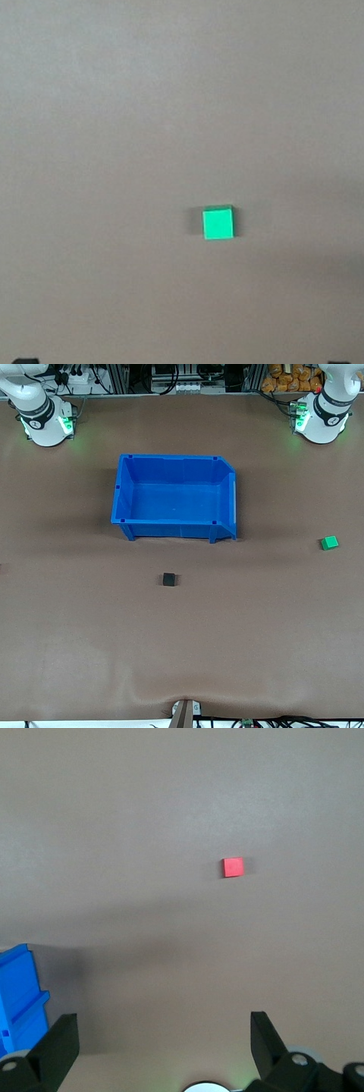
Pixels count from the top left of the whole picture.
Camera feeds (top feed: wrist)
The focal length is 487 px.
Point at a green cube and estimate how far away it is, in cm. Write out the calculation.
Pixel: (219, 223)
Opposite edges: (217, 206), (219, 239)
Apparent size = √((219 - 217)² + (239 - 206)²) = 33 px
Real size ≈ 4.0 cm
Distance from the camera = focal length · real size / apparent size = 487 · 4.0 / 33 = 59.0 cm
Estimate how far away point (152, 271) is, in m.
0.640
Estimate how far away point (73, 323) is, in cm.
65.8
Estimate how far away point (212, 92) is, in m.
0.592
